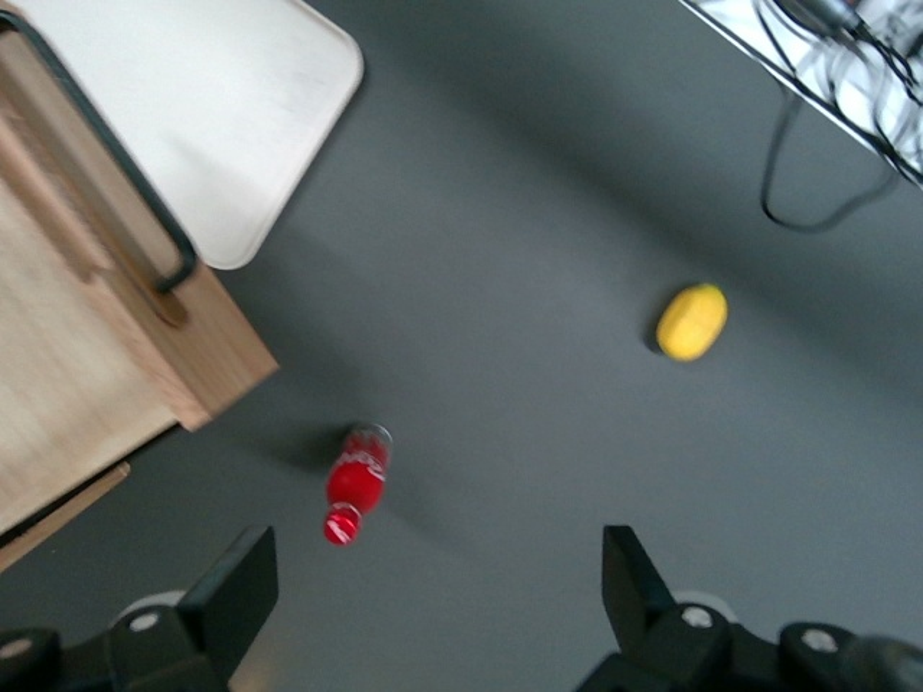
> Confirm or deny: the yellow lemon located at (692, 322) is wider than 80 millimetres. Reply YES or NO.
NO
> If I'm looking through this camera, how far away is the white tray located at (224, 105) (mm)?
~545 millimetres
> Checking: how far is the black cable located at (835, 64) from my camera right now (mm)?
~573 millimetres
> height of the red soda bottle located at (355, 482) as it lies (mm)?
~187 millimetres
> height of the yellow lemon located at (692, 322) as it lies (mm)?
~49 millimetres
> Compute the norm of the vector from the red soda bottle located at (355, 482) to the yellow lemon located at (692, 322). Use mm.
~374 millimetres
